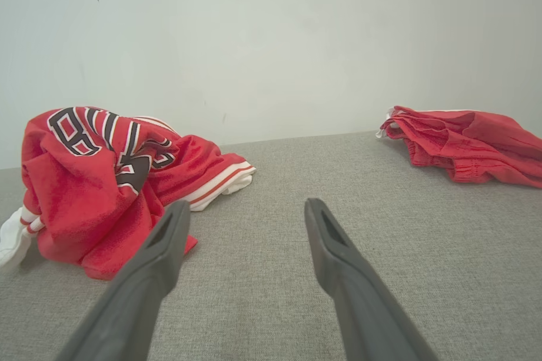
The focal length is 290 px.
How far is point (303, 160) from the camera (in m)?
0.37
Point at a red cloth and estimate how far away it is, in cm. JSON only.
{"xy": [475, 143], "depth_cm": 27.0}
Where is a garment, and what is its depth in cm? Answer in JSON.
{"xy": [112, 165], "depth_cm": 21.2}
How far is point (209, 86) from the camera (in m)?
0.57
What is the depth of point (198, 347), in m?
0.18
